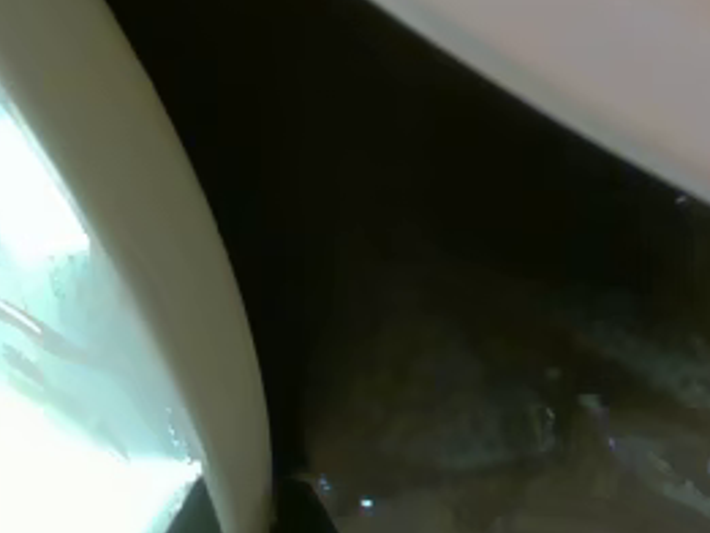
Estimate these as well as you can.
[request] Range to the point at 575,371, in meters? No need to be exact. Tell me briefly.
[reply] The point at 575,371 has a depth from the camera of 0.08 meters.
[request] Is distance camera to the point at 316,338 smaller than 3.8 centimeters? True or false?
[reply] false
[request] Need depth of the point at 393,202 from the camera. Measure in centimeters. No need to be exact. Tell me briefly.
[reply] From where the picture was taken, the point at 393,202 is about 7 centimeters away.
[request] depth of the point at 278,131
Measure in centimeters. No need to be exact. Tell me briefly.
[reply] Seen from the camera, the point at 278,131 lies at a depth of 7 centimeters.
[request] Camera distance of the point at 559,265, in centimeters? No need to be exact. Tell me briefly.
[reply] In camera coordinates, the point at 559,265 has a depth of 7 centimeters.
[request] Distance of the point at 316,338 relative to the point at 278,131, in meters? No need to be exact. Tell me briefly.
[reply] The distance of the point at 278,131 from the point at 316,338 is about 0.02 meters.
